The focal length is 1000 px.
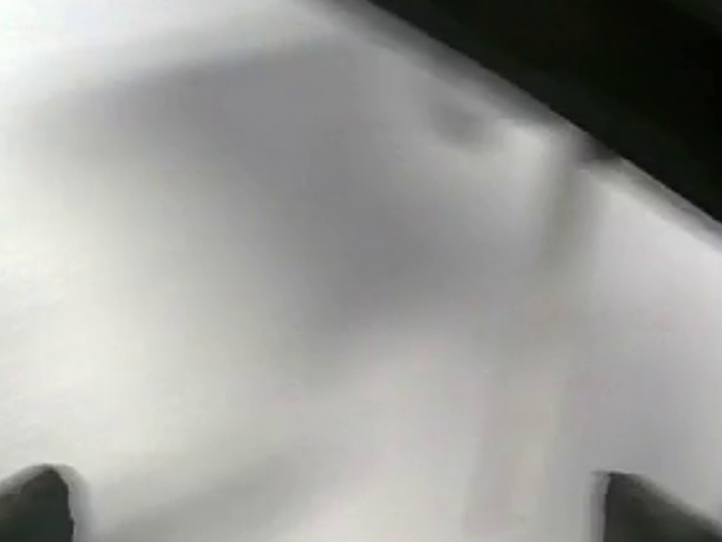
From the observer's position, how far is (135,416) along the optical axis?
23.5 cm

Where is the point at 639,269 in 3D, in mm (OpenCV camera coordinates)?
(98, 0, 353)

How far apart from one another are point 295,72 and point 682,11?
0.130 meters

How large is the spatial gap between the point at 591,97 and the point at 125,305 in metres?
0.125

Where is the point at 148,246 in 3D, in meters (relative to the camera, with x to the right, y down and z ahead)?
(-0.049, -0.005, 0.234)

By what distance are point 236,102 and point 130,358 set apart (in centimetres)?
6.7

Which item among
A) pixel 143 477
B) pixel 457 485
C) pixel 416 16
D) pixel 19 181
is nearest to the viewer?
pixel 416 16

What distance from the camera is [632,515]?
129 mm

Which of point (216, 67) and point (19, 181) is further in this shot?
point (216, 67)

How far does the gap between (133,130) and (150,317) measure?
1.69 inches

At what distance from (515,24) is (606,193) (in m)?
0.199

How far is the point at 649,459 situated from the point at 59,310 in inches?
9.33

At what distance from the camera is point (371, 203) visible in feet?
0.899

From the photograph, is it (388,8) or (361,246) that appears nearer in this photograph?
(388,8)

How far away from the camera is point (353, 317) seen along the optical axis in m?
0.273

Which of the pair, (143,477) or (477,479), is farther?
(477,479)

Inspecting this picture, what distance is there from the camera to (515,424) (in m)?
0.320

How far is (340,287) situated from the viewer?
0.270m

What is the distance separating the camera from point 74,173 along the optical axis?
8.72 inches

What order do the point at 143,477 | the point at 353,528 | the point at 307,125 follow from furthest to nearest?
the point at 353,528 → the point at 307,125 → the point at 143,477

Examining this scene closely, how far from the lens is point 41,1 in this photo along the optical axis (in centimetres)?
21.5

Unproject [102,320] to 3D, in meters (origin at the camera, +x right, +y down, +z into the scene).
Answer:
(-0.059, 0.012, 0.228)

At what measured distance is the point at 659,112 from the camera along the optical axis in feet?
0.486
